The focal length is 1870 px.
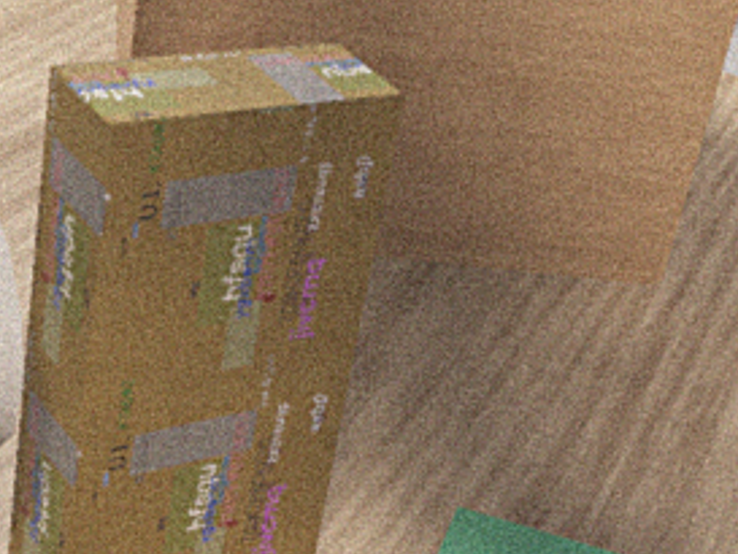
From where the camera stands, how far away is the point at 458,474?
0.682 m

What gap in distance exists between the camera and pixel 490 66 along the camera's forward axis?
0.774m

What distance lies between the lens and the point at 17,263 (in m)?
0.759

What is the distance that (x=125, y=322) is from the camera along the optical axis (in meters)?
0.523

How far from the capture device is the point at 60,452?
0.547 metres

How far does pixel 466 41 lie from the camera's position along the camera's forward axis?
2.520ft

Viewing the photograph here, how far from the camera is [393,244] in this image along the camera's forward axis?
2.667 feet

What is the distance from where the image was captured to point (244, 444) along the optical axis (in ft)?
1.881
